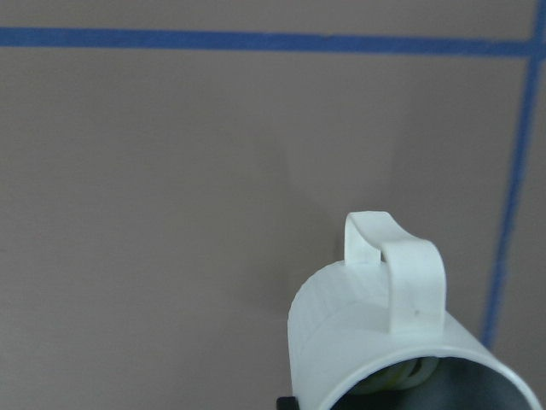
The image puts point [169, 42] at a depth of 22.1 cm.
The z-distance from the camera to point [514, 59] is 24.4 cm.
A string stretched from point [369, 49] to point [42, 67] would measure 18.5 cm.
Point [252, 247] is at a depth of 25.0 cm.
